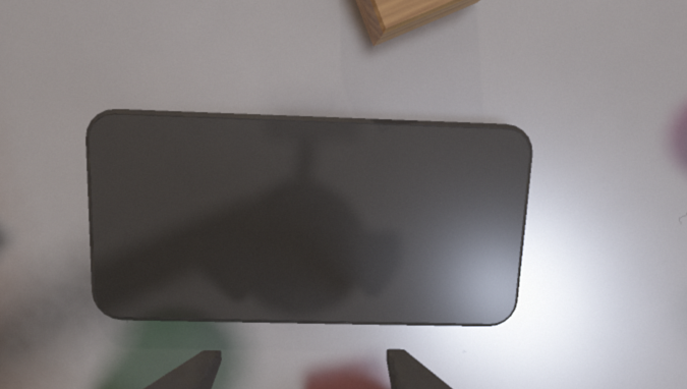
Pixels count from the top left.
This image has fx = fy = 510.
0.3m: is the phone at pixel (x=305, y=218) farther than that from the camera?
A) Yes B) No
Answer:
B
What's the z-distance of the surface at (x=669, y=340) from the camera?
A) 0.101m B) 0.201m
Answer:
B
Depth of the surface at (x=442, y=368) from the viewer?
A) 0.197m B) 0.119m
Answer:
A
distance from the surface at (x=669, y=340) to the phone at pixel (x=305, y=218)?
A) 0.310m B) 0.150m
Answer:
B
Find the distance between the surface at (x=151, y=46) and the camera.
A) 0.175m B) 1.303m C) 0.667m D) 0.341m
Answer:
A
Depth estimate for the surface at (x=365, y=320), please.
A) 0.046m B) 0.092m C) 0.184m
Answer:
C
